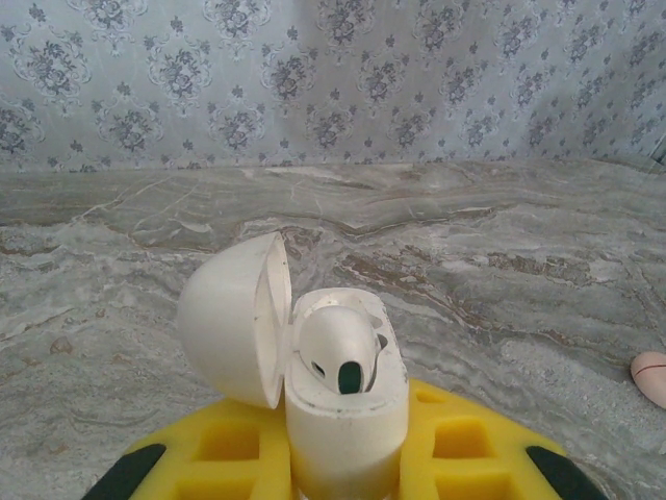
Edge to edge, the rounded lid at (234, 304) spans 1.8 centimetres.
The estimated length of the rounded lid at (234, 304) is 2.5 centimetres.
